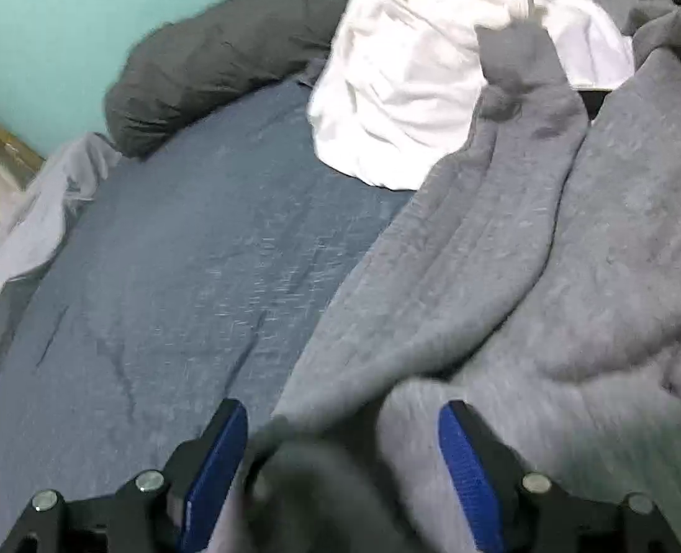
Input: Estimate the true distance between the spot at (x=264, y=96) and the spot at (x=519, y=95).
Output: 44.4 cm
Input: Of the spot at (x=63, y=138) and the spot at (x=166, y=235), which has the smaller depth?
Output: the spot at (x=166, y=235)
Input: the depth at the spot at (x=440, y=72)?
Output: 29.7 cm
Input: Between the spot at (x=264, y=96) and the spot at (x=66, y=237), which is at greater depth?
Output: the spot at (x=66, y=237)
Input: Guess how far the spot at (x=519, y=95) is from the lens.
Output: 24.5 cm
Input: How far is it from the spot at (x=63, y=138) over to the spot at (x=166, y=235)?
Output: 95.0 cm
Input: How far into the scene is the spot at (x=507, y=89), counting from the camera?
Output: 24.5 cm
